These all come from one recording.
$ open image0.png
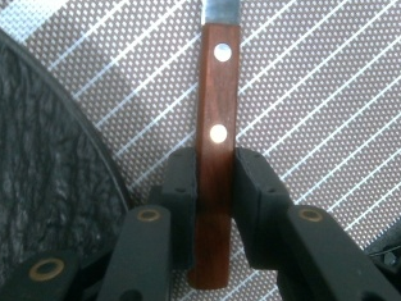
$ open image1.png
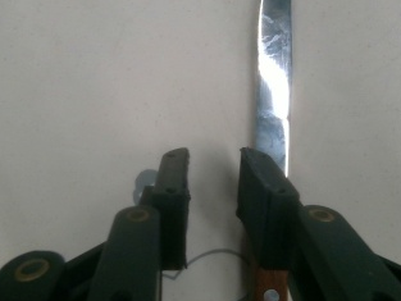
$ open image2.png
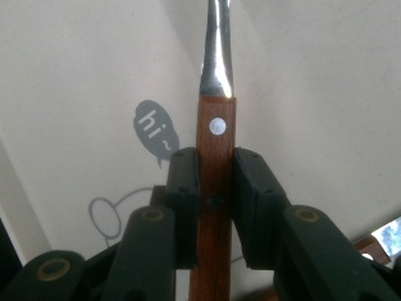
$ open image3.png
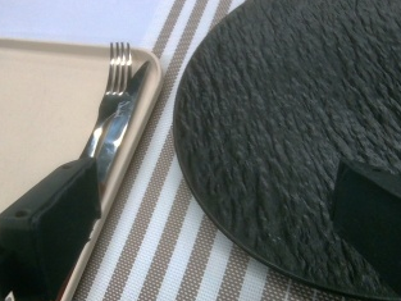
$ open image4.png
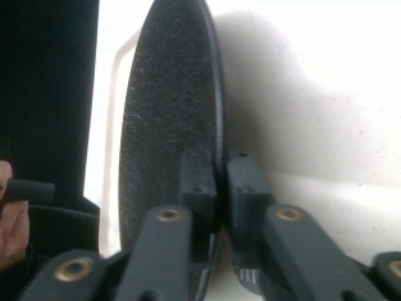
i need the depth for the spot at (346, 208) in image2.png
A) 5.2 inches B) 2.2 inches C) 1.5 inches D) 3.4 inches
A) 5.2 inches
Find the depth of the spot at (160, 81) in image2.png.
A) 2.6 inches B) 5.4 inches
B) 5.4 inches
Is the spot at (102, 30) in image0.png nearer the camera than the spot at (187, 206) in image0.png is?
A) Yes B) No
B) No
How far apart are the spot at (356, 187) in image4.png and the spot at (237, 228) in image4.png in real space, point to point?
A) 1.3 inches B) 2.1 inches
B) 2.1 inches
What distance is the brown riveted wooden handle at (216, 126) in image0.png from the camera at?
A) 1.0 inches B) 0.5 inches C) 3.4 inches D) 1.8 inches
C) 3.4 inches
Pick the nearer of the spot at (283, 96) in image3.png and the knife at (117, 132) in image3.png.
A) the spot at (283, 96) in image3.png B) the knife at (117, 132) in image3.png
A) the spot at (283, 96) in image3.png
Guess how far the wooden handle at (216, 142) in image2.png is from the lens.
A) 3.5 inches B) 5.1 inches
A) 3.5 inches
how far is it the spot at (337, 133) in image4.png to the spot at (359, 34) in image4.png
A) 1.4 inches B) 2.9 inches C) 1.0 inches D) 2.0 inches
A) 1.4 inches
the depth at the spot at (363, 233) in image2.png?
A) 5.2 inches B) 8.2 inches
A) 5.2 inches
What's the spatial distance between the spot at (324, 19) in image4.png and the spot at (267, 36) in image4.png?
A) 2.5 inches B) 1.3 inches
B) 1.3 inches
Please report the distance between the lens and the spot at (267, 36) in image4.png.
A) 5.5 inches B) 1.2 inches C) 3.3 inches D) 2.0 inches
A) 5.5 inches
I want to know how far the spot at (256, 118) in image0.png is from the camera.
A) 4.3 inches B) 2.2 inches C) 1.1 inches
A) 4.3 inches
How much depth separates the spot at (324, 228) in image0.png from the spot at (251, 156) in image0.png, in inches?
0.9 inches
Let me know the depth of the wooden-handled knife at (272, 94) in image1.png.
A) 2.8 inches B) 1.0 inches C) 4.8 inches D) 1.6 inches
C) 4.8 inches
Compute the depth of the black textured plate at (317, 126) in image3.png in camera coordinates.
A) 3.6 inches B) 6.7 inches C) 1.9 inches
B) 6.7 inches
